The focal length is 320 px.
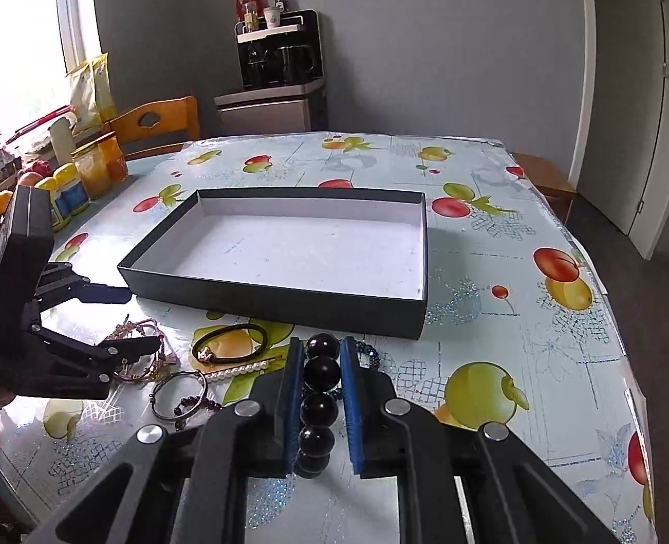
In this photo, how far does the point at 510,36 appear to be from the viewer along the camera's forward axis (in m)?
0.94

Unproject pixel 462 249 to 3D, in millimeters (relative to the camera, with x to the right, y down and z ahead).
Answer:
(136, -24, 317)

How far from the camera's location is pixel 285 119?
1.11m

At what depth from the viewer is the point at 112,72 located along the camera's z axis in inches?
31.96

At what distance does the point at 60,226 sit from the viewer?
0.46 meters

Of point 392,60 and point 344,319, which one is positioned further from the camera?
point 392,60

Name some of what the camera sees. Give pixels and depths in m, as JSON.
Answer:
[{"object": "bench", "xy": [502, 345], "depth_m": 0.219}, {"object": "box", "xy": [292, 253], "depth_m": 0.324}]

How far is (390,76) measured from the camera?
1222 millimetres

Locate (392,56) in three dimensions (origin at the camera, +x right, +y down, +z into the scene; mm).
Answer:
(272, -956, 1154)

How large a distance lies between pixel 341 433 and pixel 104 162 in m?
0.73

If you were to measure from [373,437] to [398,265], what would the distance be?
0.785ft

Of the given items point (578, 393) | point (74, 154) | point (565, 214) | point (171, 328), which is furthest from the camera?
point (565, 214)

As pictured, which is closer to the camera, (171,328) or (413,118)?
(171,328)

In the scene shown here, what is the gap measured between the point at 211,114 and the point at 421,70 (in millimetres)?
1087

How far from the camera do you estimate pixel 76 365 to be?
0.487 feet

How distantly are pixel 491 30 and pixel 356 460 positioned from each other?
5.145ft

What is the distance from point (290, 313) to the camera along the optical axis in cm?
24.5

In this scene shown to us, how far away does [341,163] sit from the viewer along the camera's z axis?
1.706 feet
